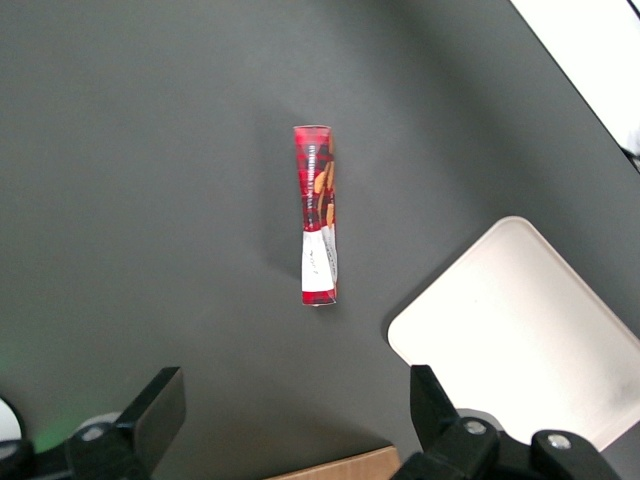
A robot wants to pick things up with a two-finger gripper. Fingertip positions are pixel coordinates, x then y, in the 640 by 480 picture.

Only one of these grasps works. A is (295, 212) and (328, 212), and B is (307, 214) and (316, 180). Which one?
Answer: A

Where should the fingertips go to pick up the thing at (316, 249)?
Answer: [[296, 218], [328, 217]]

